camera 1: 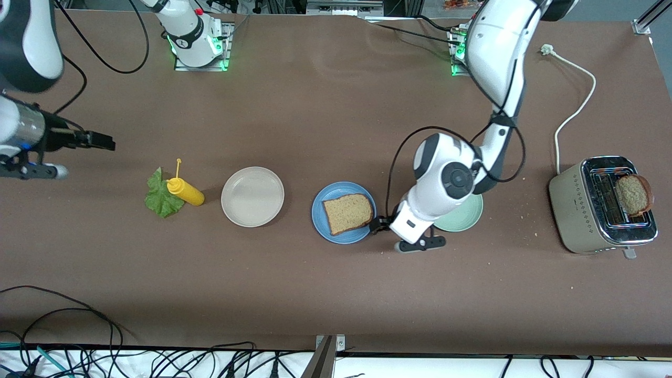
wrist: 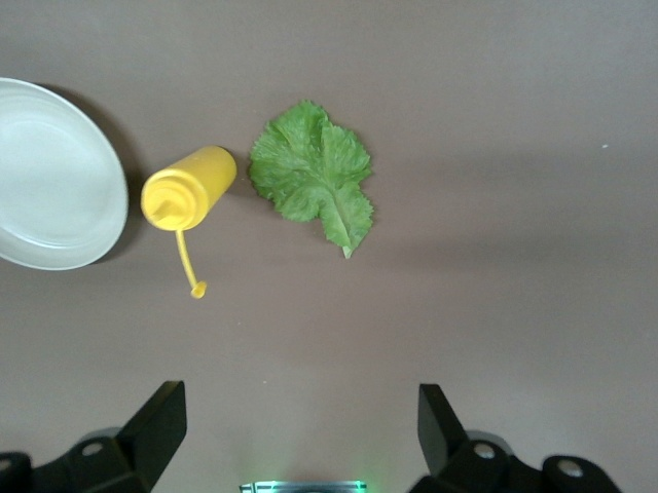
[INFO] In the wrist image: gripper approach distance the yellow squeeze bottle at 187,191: 13cm
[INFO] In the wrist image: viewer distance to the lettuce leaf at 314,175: 41cm
